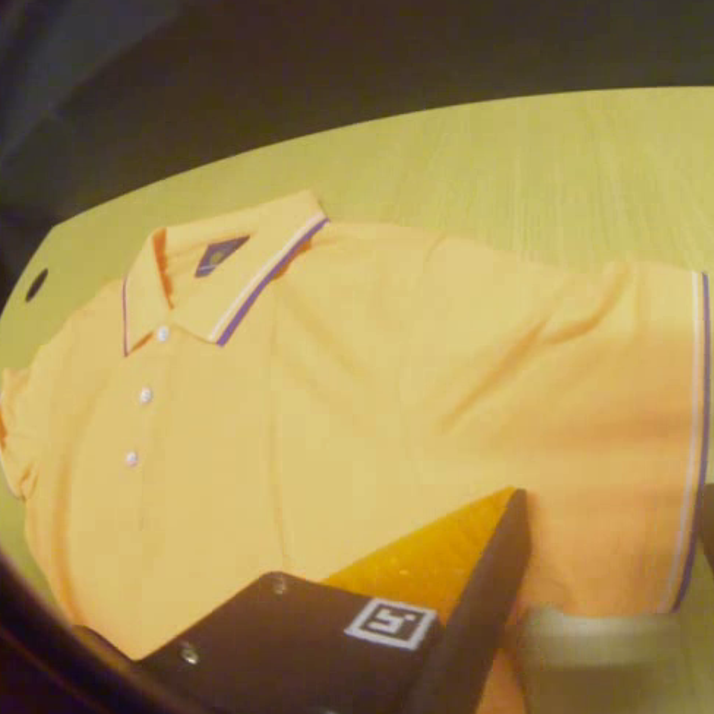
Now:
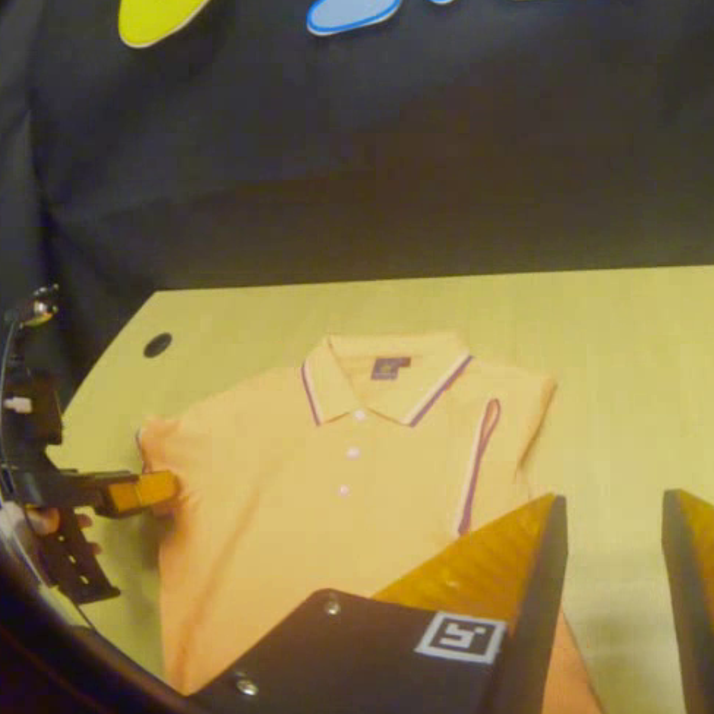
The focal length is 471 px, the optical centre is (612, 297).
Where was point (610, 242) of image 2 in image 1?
[555, 53]
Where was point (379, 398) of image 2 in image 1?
[188, 305]
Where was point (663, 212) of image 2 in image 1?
[632, 7]
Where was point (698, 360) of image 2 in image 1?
[701, 207]
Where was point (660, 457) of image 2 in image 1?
[636, 389]
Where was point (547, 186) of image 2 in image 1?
out of view
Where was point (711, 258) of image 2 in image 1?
[708, 79]
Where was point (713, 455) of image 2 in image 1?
out of view
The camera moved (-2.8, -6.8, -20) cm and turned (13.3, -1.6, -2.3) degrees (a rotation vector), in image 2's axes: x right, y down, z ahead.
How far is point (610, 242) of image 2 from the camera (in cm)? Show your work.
Match in image 1: (555, 53)
Lens distortion: too large to triangulate
Depth ≈ 58.8 cm
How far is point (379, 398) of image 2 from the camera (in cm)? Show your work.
Match in image 1: (188, 305)
Lens distortion: too large to triangulate
Depth ≈ 40.2 cm
